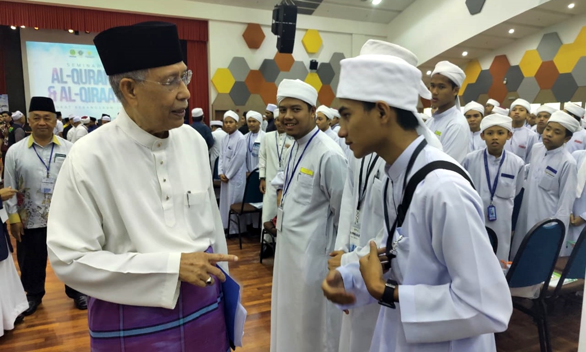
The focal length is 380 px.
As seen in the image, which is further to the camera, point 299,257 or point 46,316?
point 46,316

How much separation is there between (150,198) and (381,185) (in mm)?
914

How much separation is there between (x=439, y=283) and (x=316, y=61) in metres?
12.0

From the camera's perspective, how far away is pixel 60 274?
44.2 inches

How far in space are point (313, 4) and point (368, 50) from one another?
11.2 m

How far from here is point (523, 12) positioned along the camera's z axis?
354 inches

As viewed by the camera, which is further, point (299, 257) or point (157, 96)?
point (299, 257)

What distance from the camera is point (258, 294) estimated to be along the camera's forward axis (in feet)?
12.1

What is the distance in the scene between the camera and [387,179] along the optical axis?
131 centimetres

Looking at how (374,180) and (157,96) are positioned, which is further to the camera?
(374,180)

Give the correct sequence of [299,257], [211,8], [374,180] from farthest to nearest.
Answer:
[211,8] > [299,257] > [374,180]

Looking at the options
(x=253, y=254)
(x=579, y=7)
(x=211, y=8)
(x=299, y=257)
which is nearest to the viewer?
(x=299, y=257)

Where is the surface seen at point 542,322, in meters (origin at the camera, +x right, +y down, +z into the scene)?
(1.56, 0.92, 2.37)

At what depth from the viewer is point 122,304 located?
119 centimetres

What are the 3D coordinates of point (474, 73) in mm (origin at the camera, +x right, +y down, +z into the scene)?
(5761, -3248, 12086)

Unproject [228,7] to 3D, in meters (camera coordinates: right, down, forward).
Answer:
(-1.92, -4.97, 11.27)

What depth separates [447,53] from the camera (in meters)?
11.6

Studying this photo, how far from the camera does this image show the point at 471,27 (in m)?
10.4

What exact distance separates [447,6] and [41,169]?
37.4 feet

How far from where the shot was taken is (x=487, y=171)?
373 cm

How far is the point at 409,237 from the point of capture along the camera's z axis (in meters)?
1.09

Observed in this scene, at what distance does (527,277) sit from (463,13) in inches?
411

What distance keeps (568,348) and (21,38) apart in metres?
13.7
